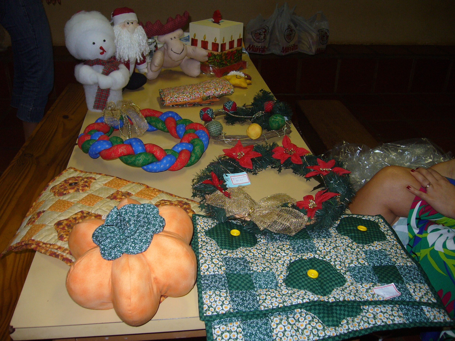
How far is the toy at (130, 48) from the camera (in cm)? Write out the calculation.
Edges: (127, 7), (134, 89)
True size ≈ 35.1 cm
Size in pixels = √((134 − 127)² + (89 − 7)²) = 82 px
Focal length ≈ 460 px
Depth = focal length × true size ÷ size in pixels = 460 × 35.1 ÷ 82 = 196.9 cm
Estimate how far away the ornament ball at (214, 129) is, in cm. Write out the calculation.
Edges: (211, 120), (219, 134)
True size ≈ 5.3 cm
Size in pixels = √((219 − 211)² + (134 − 120)²) = 16 px
Depth = focal length × true size ÷ size in pixels = 460 × 5.3 ÷ 16 = 152.4 cm
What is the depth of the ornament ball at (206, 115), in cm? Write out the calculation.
Edges: (199, 114), (213, 114)
True size ≈ 5.0 cm
Size in pixels = 213 − 199 = 14 px
Depth = focal length × true size ÷ size in pixels = 460 × 5.0 ÷ 14 = 164.3 cm
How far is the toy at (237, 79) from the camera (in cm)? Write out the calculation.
Edges: (224, 76), (250, 84)
True size ≈ 12.3 cm
Size in pixels = √((250 − 224)² + (84 − 76)²) = 27 px
Depth = focal length × true size ÷ size in pixels = 460 × 12.3 ÷ 27 = 209.6 cm
